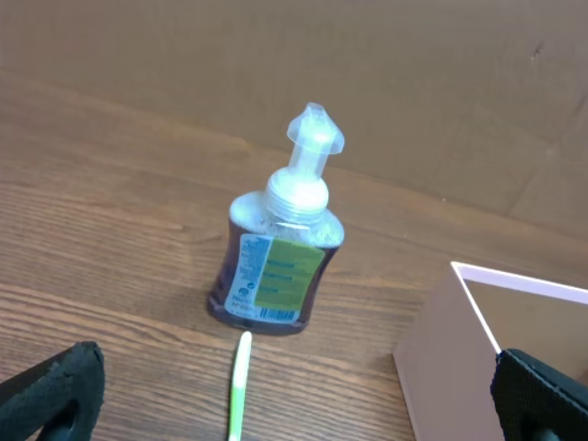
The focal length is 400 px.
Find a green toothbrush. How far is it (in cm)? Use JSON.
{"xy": [244, 348], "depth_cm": 28.3}
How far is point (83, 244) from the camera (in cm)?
33.3
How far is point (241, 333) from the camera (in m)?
0.305
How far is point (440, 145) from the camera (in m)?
0.592
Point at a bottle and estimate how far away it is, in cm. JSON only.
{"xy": [284, 227], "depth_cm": 25.6}
